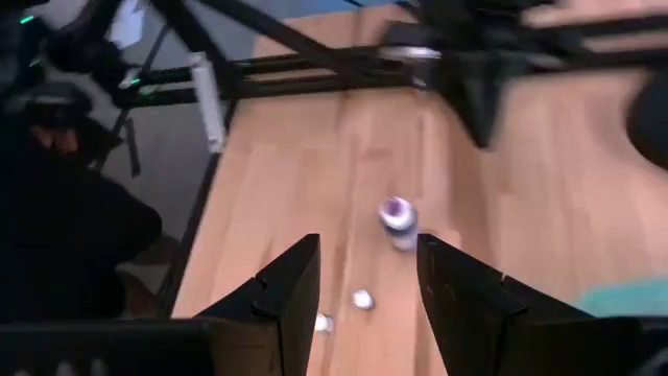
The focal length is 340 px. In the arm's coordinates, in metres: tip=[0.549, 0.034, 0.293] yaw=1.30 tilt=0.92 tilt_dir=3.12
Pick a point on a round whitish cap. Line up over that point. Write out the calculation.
Round whitish cap: at (395, 210)
Spot straight below the gripper: (432, 341)
Gap right in the image: about -0.014 m
Gap up in the image: about 0.104 m
Image right, in the arm's axes = (cos(yaw), sin(yaw)) = (cos(1.30), sin(1.30)) = (0.267, 0.964)
Image up, in the arm's axes = (-sin(yaw), cos(yaw)) = (-0.964, 0.267)
Move = gap right * image right + gap up * image up = -0.014 * (0.267, 0.964) + 0.104 * (-0.964, 0.267) = (-0.104, 0.014) m
New position = tip + move = (0.549, 0.034) + (-0.104, 0.014) = (0.445, 0.048) m
Distance to move = sqrt((-0.104)^2 + 0.014^2) = 0.105 m
Lined up already (within 0.02 m)? 0.105 >= 0.02, so no
